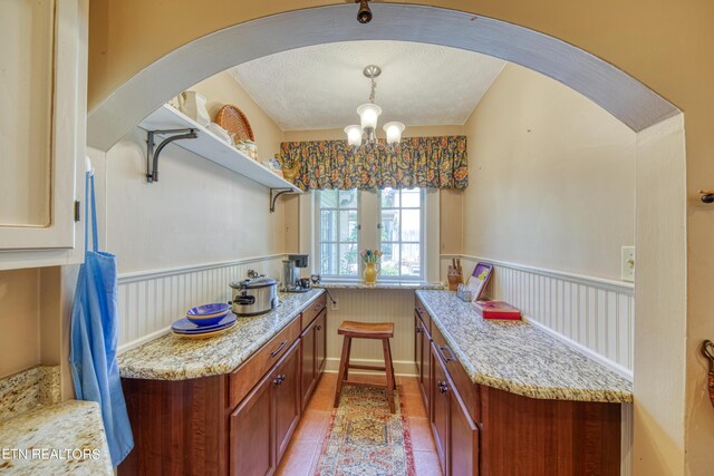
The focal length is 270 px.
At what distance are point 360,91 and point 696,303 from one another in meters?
2.20

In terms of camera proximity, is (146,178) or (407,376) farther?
(407,376)

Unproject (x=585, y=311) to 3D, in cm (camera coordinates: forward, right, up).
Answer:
(118, 98, -32)

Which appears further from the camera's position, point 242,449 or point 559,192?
point 559,192

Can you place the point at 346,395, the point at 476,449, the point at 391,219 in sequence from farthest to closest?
the point at 391,219 > the point at 346,395 > the point at 476,449

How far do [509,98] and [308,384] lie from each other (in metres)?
2.53

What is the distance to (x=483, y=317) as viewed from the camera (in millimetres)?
1703

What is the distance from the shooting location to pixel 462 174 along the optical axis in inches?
107

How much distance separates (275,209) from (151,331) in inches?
66.2

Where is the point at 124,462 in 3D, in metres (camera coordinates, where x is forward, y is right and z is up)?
(1.04, -0.88, -0.85)

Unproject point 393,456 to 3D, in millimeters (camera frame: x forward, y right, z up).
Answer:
(1709, 226, -1364)

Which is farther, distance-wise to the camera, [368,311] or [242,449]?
[368,311]

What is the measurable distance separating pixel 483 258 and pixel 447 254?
545mm

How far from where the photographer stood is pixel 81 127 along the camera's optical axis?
674 millimetres

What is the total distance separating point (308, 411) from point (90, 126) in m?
2.20

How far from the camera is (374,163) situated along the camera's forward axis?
9.23 feet

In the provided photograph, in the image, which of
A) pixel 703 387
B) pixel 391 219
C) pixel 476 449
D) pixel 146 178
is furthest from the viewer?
pixel 391 219

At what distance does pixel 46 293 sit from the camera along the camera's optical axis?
0.81 m

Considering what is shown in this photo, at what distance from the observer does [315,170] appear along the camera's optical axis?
9.45ft

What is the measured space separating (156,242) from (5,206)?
847mm

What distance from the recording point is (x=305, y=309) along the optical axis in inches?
79.4

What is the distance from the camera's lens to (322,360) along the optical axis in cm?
268

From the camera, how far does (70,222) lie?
64 centimetres
